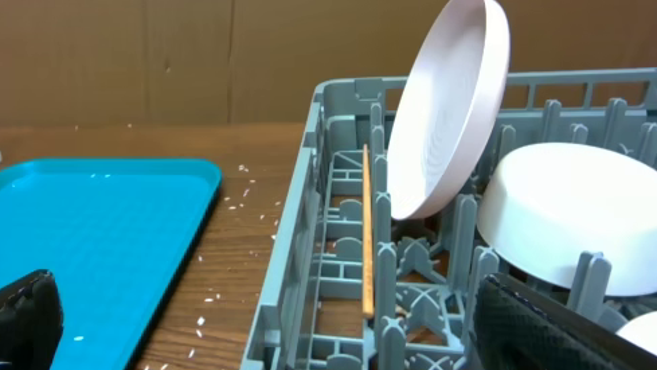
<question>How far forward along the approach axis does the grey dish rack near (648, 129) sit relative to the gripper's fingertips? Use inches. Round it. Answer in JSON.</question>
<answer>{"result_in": 10}</answer>
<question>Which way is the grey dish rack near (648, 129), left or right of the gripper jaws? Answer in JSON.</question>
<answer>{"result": "right"}</answer>
